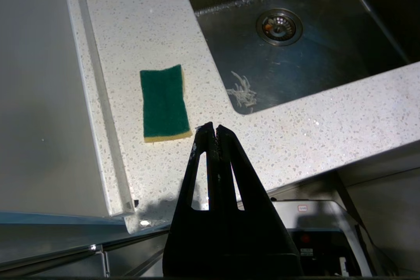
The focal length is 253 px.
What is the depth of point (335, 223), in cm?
84.9
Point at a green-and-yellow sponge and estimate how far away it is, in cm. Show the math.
Location: (165, 102)
Edges: (142, 107), (184, 101)
Apparent size = sqrt((184 - 142)**2 + (107 - 101)**2) = 42 px
Real size ~ 5.4 cm
Depth = focal length * real size / apparent size = 253 * 5.4 / 42 = 32.5 cm
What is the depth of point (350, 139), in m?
0.31
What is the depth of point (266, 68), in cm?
59.3
